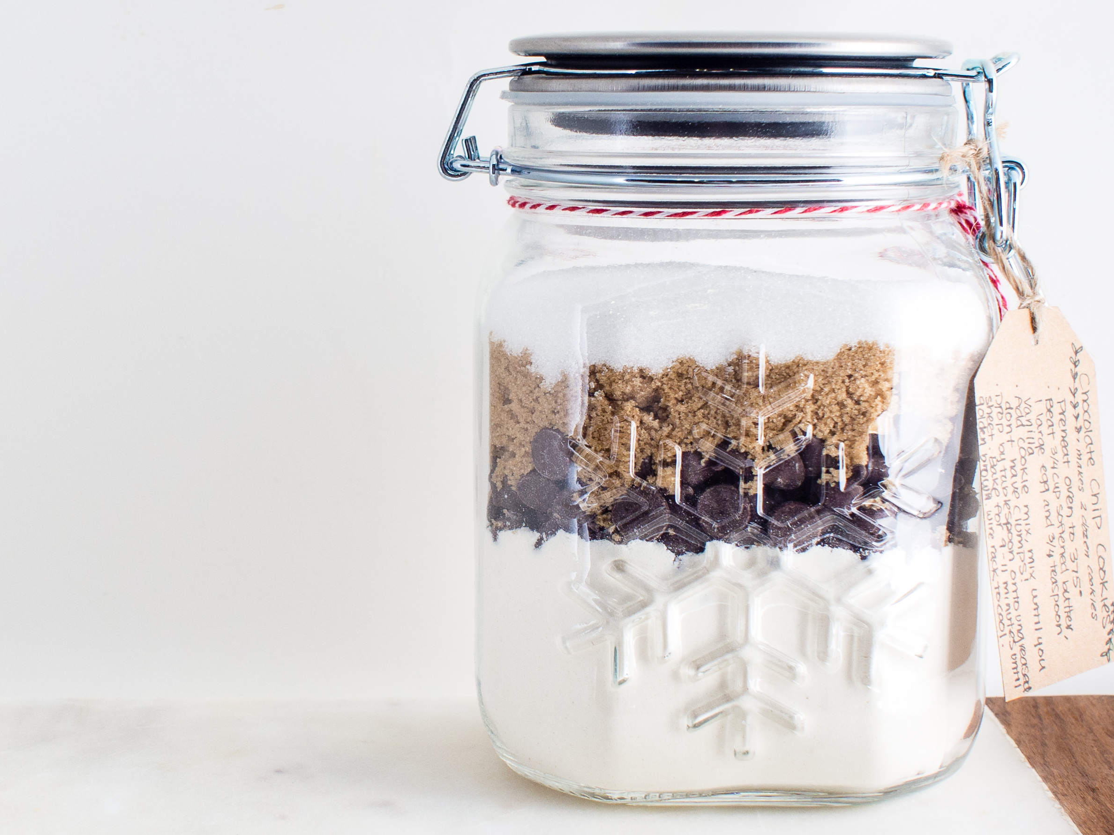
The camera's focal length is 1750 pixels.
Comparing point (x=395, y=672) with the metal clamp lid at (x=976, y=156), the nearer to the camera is the metal clamp lid at (x=976, y=156).
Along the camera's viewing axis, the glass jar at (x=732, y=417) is 37cm out.
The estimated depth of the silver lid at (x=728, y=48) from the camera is 36cm.
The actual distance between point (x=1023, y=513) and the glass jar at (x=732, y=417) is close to 7cm.
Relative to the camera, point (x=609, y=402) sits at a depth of 38cm.
